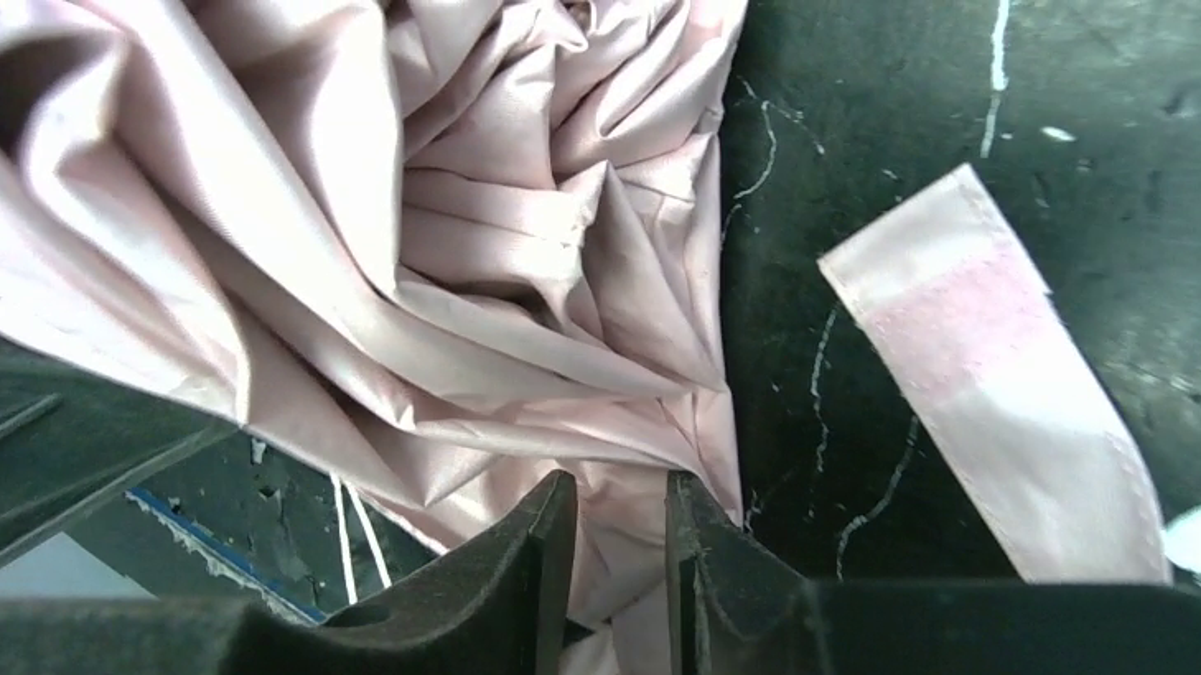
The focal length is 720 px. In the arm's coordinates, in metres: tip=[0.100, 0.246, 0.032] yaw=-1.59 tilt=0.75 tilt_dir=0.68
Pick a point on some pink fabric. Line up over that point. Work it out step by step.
Pink fabric: pixel (936, 280)
Spot straight below the gripper: (621, 482)
Gap right in the image ≈ 0.054 m
Gap up in the image ≈ 0.044 m
Image right, in the arm's axes = (cos(yaw), sin(yaw)) = (cos(-1.59), sin(-1.59)) = (-0.019, -1.000)
Image up, in the arm's axes = (-sin(yaw), cos(yaw)) = (1.000, -0.019)
Move = gap right · image right + gap up · image up = 0.054 · (-0.019, -1.000) + 0.044 · (1.000, -0.019) = (0.043, -0.055) m
Target = tip + move = (0.100, 0.246) + (0.043, -0.055) = (0.143, 0.191) m
Distance to move = √(0.043² + (-0.055)²) = 0.070 m
Lined up before moving (within 0.02 m)? 0.070 ≥ 0.02, so no
